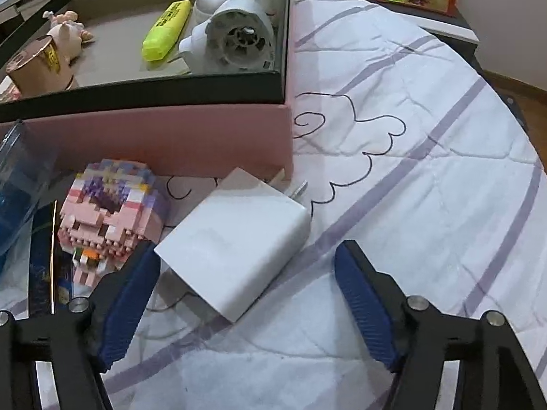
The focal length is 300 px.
the white charger block near (231, 246) range from camera (meters)	0.104
the white charger block near (231, 246) width (meters)	0.049
